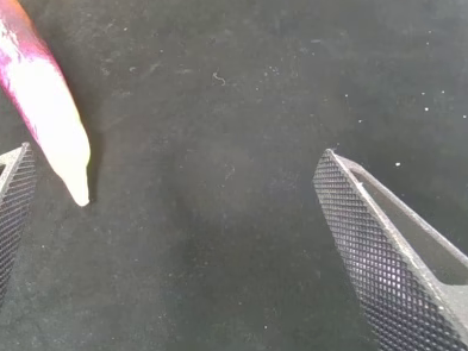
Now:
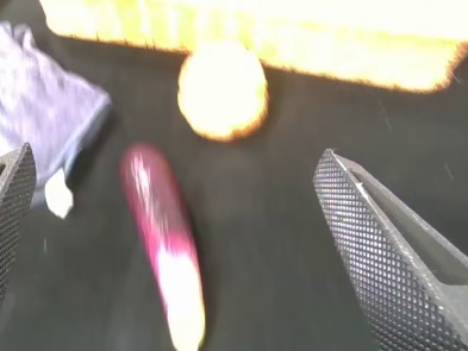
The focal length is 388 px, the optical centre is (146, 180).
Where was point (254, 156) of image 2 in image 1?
[185, 77]
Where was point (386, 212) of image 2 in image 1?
on the gripper
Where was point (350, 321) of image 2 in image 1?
[298, 199]
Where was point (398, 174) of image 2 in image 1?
[317, 73]
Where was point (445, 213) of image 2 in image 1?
[364, 98]
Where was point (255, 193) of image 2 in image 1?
[191, 107]
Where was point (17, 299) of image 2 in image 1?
out of view
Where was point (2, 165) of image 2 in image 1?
on the gripper
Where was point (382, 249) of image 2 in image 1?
on the gripper
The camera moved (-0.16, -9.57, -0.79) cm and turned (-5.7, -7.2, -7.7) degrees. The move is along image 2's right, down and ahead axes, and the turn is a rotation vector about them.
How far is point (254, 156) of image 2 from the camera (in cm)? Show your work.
Match in image 1: (185, 77)
Lens distortion: small
Without the rotation = (185, 77) rotated by (5.7, 7.2, 7.7) degrees = (254, 41)
Parallax in y = 41 - 156 = -115 px
Pixels from centre = 41 - 180 = -139 px
Depth = (focal length * move down - pixels from centre * move ahead) / parallax = (388 * (-9.57) - (-139) * (-0.79)) / (-115) = (-3713.16 - 109.81) / (-115) = -3822.97 / (-115) = 33.2 cm
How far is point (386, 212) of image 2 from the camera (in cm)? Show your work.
Match in image 1: it moves with the camera, so can't triangulate
Depth ≈ 9.9 cm
